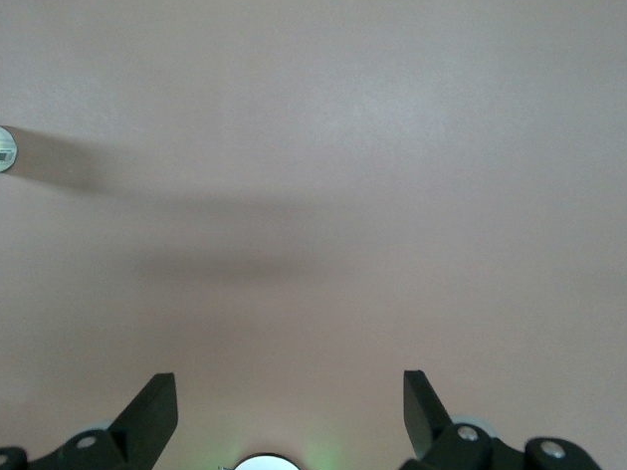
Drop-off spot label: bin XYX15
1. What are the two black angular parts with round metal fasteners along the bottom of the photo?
Gripper fingers
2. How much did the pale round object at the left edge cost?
I can't tell its cost from the photo.
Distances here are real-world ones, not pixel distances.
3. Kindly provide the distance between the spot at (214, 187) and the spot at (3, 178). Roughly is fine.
33 centimeters.
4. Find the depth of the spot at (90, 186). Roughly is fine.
60 centimeters.
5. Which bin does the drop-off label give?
The label gives bin XYX15.
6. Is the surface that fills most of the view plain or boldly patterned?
Plain
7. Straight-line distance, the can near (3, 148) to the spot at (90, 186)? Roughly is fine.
12 centimeters.
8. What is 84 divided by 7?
12
